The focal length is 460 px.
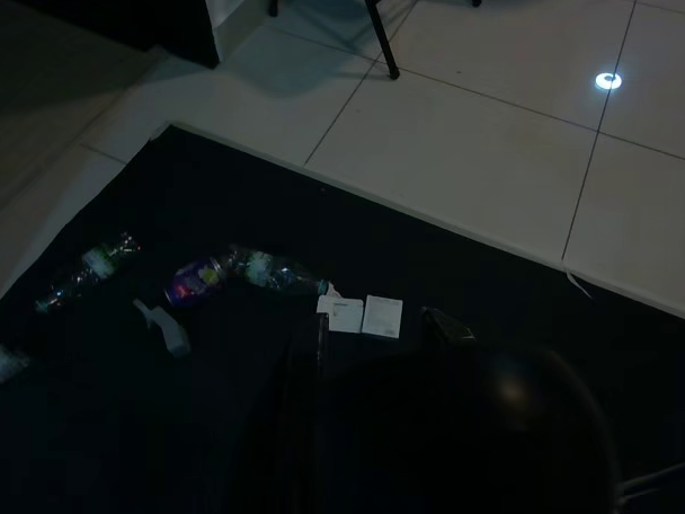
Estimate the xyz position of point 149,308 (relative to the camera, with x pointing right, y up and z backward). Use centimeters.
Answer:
(-34.0, -9.0, -80.4)

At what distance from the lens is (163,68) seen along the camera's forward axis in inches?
45.28

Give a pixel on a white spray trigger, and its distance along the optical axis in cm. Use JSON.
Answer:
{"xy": [172, 335], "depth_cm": 74.3}

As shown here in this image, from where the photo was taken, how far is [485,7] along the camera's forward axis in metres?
1.270

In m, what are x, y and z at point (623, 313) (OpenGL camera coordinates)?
(0.489, -0.099, -0.803)

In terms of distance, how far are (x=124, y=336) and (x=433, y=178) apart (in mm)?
661

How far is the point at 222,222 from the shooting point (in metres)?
0.903

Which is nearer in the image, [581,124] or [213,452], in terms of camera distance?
[213,452]

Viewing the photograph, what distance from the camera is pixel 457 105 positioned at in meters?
1.074

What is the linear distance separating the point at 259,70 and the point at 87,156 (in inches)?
17.72

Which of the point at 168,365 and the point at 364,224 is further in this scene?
the point at 364,224

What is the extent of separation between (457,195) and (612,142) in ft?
1.267

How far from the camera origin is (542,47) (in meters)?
1.180

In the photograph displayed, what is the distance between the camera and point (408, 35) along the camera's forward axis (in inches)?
47.57

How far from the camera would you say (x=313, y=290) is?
31.90 inches

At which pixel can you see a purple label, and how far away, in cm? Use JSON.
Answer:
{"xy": [199, 281], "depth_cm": 78.9}

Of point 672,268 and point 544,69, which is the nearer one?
point 672,268

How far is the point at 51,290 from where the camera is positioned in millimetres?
798

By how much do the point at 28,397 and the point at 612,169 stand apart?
117.6 centimetres
